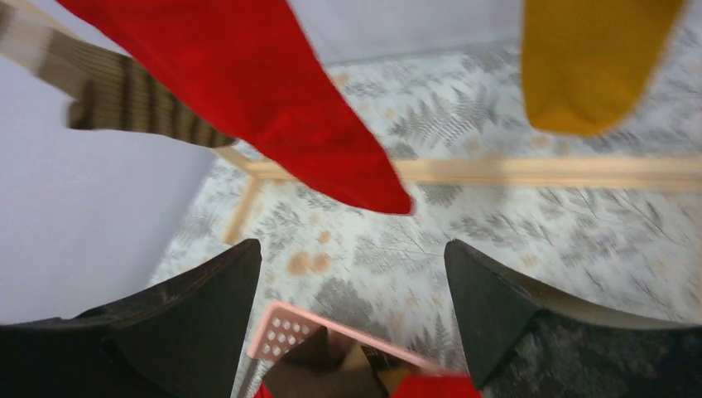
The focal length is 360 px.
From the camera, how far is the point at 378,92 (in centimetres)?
58.2

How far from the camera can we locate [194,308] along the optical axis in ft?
0.289

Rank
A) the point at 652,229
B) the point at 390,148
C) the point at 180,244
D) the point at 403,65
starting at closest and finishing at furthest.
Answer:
the point at 652,229, the point at 390,148, the point at 403,65, the point at 180,244

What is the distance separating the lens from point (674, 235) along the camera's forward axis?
29.2 cm

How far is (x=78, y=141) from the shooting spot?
2.111 ft

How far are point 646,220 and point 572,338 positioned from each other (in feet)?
1.069

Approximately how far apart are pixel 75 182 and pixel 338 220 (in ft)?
1.683

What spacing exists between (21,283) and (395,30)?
0.771 meters

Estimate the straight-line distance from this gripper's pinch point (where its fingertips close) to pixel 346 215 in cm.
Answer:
35.6

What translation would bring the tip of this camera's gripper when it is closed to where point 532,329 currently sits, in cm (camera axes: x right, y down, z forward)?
(3.9, 0.9, -7.4)

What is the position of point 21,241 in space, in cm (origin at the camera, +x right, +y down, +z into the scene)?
(-57.3, 6.6, 60.8)

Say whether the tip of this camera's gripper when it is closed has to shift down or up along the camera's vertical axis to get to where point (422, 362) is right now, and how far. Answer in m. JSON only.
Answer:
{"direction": "down", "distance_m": 0.105}

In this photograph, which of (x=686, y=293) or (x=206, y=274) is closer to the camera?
(x=206, y=274)

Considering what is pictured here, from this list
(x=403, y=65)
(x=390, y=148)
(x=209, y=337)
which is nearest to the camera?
(x=209, y=337)

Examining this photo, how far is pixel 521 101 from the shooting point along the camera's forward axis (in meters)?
0.429

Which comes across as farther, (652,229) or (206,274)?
(652,229)

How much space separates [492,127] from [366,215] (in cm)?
19.4

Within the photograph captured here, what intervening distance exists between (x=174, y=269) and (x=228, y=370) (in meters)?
0.666

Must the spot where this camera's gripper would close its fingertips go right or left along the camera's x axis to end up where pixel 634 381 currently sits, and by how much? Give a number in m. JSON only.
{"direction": "right", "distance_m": 0.042}

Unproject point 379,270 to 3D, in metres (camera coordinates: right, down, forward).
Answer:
(0.031, 0.082, 0.435)

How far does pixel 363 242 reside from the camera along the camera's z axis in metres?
0.467

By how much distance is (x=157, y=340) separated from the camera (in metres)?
0.072

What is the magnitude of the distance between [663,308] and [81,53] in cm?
52.3

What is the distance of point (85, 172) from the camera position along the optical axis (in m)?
0.659

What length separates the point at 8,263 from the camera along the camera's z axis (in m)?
0.601

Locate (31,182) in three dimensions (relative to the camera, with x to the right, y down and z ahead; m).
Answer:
(-0.552, -0.035, 0.604)

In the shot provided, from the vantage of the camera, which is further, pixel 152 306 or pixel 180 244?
pixel 180 244
